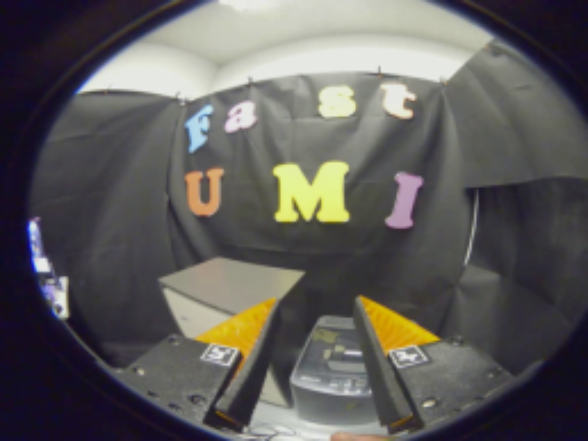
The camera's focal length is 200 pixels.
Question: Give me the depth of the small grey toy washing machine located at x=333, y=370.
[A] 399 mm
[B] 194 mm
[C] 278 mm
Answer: A

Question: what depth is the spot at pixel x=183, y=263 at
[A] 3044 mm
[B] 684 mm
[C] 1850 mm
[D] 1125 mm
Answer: D

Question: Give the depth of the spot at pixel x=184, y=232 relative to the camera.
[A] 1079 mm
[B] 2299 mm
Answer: A

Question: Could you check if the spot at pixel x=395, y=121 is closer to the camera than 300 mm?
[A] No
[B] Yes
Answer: A

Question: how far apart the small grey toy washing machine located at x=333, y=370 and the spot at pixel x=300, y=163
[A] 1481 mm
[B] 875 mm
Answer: B

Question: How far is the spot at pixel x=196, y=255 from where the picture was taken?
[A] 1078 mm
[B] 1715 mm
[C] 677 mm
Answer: A

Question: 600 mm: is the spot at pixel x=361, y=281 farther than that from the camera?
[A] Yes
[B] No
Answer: A

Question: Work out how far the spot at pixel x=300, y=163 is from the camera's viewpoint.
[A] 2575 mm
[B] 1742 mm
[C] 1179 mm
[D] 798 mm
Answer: D

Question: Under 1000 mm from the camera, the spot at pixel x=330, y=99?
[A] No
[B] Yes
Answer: B

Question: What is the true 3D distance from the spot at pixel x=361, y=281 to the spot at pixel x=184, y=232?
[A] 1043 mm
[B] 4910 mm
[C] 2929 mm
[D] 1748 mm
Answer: A

